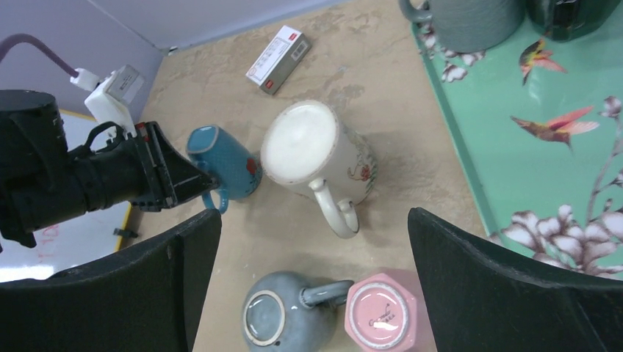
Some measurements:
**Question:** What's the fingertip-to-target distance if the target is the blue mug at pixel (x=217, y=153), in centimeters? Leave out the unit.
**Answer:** 31.3

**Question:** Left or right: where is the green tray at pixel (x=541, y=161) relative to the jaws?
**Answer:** right

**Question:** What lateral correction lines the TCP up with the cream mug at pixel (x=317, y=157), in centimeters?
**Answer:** right 0.1

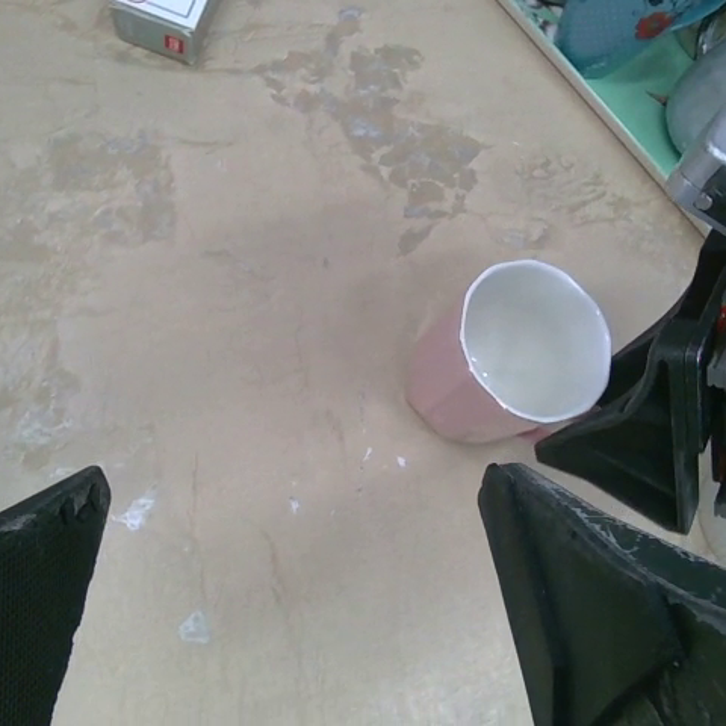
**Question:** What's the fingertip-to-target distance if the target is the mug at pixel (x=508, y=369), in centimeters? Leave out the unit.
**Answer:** 24.2

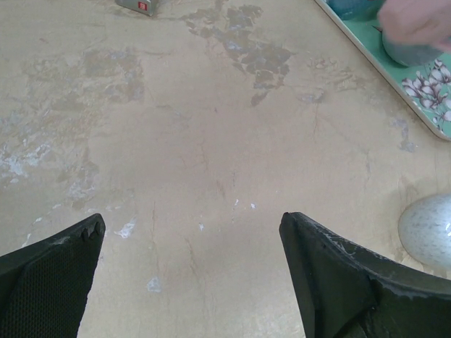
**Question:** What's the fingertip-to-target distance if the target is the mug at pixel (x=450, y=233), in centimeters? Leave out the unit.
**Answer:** 35.3

